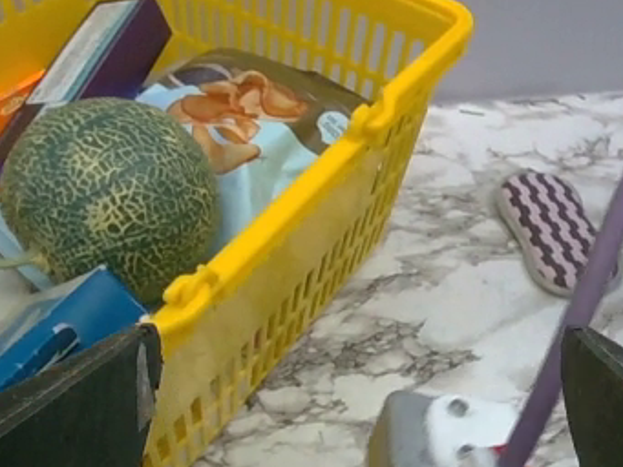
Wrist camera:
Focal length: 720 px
(1) 30in: is point (79, 174) farther than that from the camera?
Solution: no
(2) checking depth order, point (168, 137) or point (106, 70) nearer the camera?
Solution: point (168, 137)
(3) Could you work out the distance between point (243, 70) and point (609, 146)? Report lengths in inches.
Solution: roughly 17.4in
